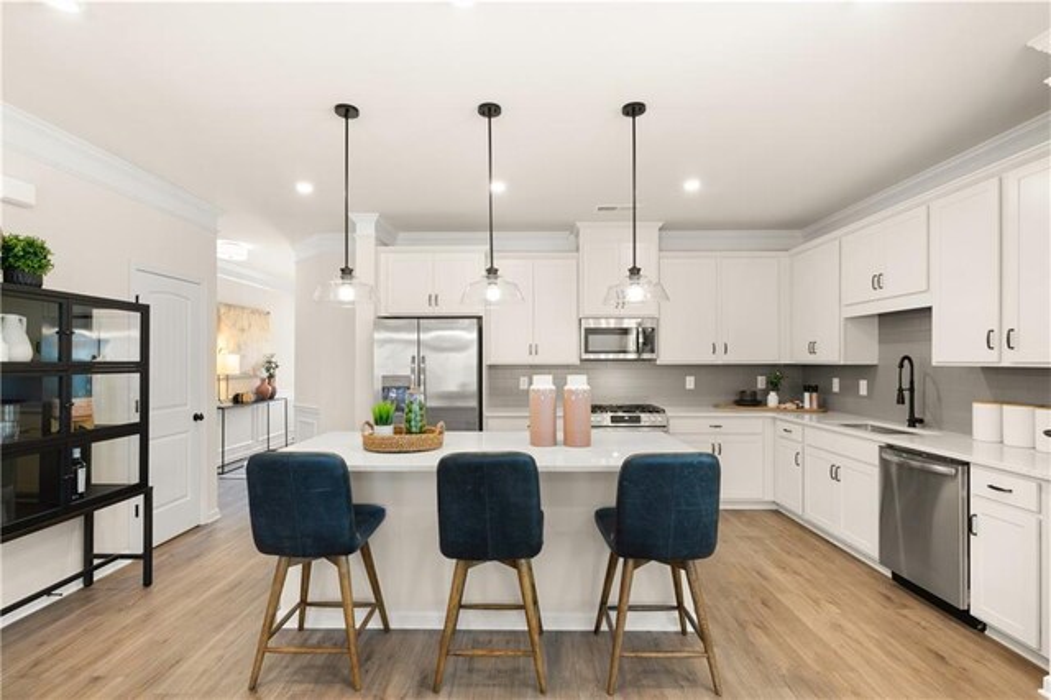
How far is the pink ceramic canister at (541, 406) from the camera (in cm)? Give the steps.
Opposite edges: (542, 374), (542, 447)
Real span ≈ 37.6 cm
Span in the image = 447 - 374 = 73 px
Focal length ≈ 510 px
Depth = focal length · real span / span in the image = 510 · 37.6 / 73 = 262.7 cm
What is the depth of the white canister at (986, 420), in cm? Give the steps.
Opposite edges: (986, 401), (986, 442)
Real span ≈ 23.4 cm
Span in the image = 442 - 401 = 41 px
Depth = focal length · real span / span in the image = 510 · 23.4 / 41 = 291.1 cm
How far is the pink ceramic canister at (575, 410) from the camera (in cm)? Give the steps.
Opposite edges: (577, 374), (577, 447)
Real span ≈ 37.7 cm
Span in the image = 447 - 374 = 73 px
Depth = focal length · real span / span in the image = 510 · 37.7 / 73 = 263.4 cm
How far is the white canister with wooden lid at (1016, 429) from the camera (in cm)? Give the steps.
Opposite edges: (1018, 405), (1018, 447)
Real span ≈ 22.6 cm
Span in the image = 447 - 405 = 42 px
Depth = focal length · real span / span in the image = 510 · 22.6 / 42 = 274.4 cm
